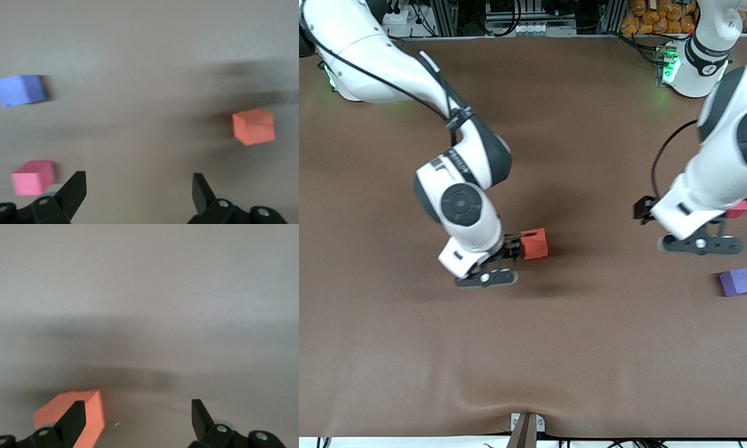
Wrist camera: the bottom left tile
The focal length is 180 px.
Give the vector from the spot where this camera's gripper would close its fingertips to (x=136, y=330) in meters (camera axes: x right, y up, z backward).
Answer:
(-0.010, 0.069, -0.093)

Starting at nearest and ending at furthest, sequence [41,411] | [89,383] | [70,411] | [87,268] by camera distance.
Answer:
[70,411] < [41,411] < [87,268] < [89,383]

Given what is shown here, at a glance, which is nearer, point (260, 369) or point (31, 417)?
point (260, 369)

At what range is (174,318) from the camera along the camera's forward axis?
0.25 m

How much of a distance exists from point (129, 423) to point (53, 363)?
0.480 feet

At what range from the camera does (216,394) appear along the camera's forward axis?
0.26 meters

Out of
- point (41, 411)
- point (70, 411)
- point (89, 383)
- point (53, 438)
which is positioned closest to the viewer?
point (53, 438)

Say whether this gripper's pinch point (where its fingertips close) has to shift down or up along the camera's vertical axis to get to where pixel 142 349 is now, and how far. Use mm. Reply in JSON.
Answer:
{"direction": "up", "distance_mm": 41}

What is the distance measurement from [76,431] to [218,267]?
0.799 feet

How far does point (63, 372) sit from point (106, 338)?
0.09m

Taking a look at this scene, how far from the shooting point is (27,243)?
252 millimetres

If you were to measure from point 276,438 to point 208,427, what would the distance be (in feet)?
0.12

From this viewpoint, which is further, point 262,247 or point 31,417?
point 31,417

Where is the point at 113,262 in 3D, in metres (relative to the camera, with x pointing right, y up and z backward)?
(-0.051, 0.101, -0.247)

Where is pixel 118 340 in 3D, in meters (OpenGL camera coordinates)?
(-0.046, -0.006, -0.261)

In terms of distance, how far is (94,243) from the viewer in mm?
245

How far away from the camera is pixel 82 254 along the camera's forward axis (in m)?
0.25

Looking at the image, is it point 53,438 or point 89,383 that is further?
point 89,383

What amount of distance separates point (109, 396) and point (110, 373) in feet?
0.12

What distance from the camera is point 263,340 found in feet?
0.81

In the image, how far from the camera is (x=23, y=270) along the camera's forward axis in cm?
25.7

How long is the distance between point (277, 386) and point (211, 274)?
0.18m

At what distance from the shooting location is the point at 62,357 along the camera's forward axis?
27.0cm

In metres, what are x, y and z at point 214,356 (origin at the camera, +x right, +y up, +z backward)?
(0.089, -0.028, -0.253)

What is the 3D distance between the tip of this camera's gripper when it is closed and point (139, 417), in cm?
12.6

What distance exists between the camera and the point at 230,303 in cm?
24.5

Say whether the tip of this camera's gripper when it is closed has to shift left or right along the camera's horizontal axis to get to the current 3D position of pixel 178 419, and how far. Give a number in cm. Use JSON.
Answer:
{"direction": "right", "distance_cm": 5.2}
